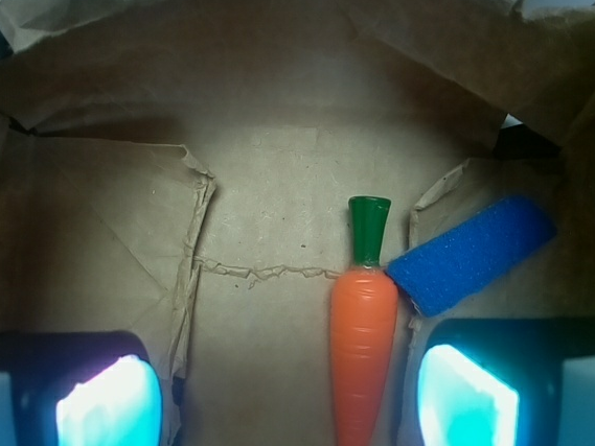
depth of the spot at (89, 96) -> I'd estimate 6 inches.
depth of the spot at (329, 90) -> I'd estimate 7 inches.
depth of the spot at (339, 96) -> I'd estimate 7 inches.
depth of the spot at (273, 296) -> I'd estimate 6 inches.
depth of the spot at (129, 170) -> I'd estimate 6 inches.
